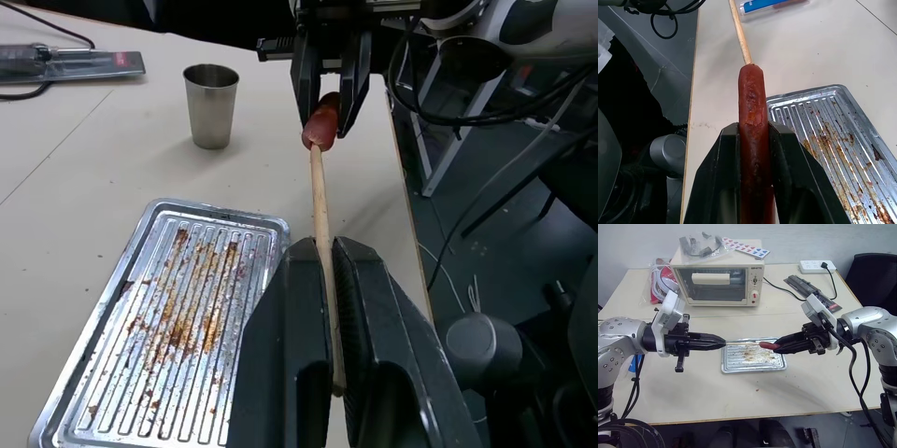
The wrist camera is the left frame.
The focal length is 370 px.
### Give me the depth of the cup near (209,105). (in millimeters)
approximately 409 millimeters

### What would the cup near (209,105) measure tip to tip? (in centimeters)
approximately 9.7 centimeters

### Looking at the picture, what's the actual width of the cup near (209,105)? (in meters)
approximately 0.052 meters

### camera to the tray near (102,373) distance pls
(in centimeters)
approximately 24.7 centimeters

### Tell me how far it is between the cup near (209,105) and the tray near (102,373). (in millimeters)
approximately 288 millimeters

